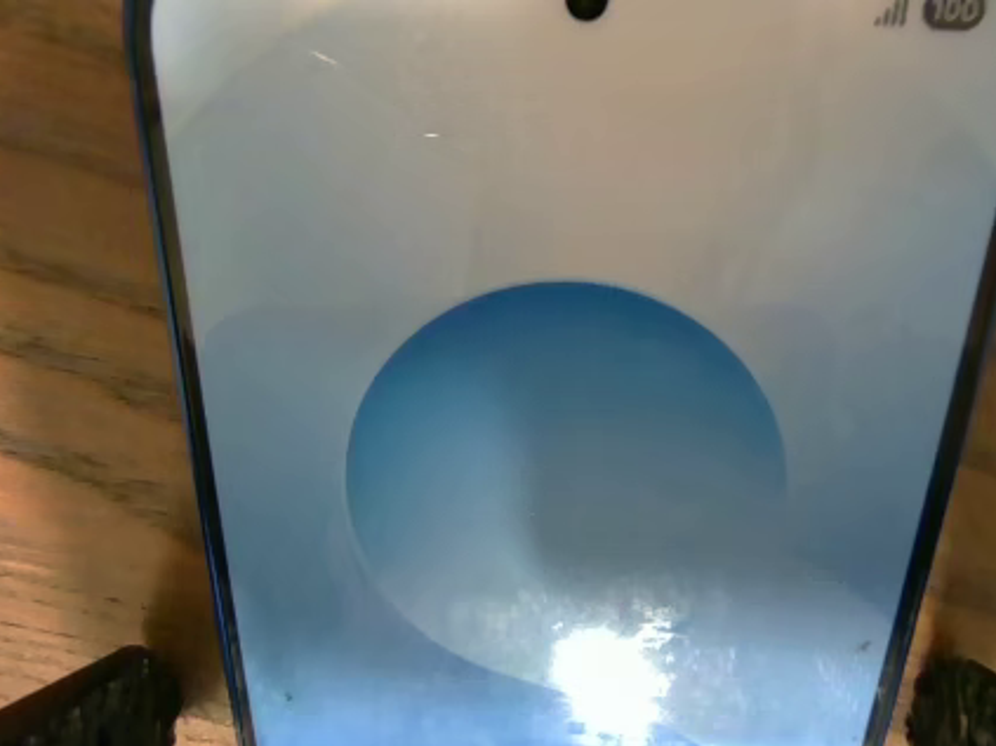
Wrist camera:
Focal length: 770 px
In this image, is the phone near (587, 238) less than 100 mm from the tips of the fingers?
Answer:
Yes
